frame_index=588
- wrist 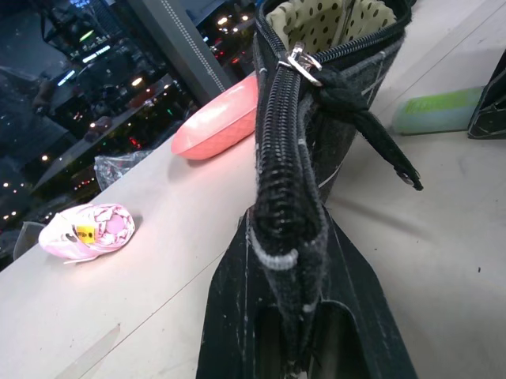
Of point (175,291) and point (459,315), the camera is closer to point (459,315).
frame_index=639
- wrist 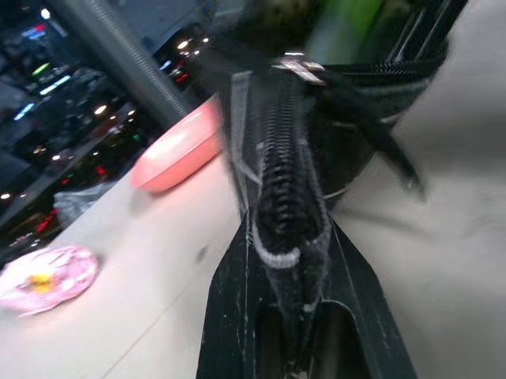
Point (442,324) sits 10.7 centimeters from the camera.
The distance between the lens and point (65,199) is 86.7 centimeters.
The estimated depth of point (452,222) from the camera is 13.2 centimeters.
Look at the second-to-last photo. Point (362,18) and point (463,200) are 9.6 centimeters apart.
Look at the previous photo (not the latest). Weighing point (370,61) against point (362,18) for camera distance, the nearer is point (370,61).
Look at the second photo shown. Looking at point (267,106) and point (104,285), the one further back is point (104,285).
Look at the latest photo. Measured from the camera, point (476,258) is 11.7 centimeters away.
